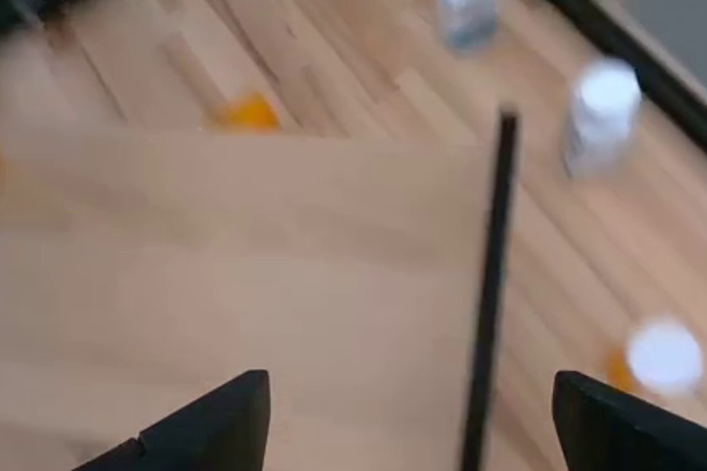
To put the white bottle at (606,100) at the image centre by sliding the object itself, should it move left or right? left
Panning which way, right or left, would be a mistake if you want the white cap at (663,352) centred in the shot? left
